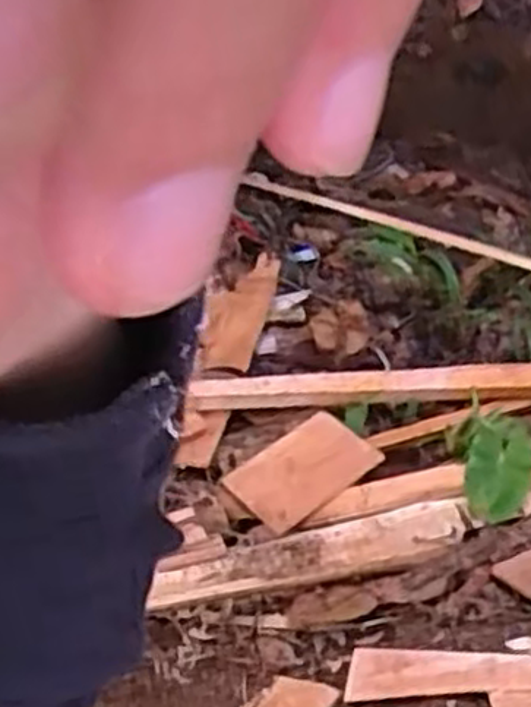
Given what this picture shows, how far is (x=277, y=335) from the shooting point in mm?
1292

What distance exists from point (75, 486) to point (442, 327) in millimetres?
1164

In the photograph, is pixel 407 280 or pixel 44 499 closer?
pixel 44 499

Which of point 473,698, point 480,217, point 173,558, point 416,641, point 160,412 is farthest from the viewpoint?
point 480,217

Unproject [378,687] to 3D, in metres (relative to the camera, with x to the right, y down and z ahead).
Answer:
(0.091, 0.268, 0.780)

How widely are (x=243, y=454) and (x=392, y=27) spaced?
3.571 feet

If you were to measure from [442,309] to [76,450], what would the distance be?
3.885ft

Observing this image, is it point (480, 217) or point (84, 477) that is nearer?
point (84, 477)

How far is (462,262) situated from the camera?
4.534 feet

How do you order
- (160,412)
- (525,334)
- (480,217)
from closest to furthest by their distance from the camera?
(160,412), (525,334), (480,217)

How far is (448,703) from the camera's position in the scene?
76.9cm

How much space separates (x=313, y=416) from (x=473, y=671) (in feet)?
1.450

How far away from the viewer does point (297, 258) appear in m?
1.429

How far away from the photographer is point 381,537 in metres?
1.010

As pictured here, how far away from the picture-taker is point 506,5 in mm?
2180

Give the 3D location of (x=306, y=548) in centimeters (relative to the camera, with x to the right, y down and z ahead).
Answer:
(4.2, 19.9, 100.9)

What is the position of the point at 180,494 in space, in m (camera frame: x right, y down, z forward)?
(-0.094, 0.157, 1.107)

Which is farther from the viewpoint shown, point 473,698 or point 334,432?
point 334,432

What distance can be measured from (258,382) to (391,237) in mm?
328

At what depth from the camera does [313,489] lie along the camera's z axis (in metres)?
1.086

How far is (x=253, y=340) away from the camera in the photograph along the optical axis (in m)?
1.282

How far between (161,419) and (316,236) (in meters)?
1.316

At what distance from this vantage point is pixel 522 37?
2164 mm
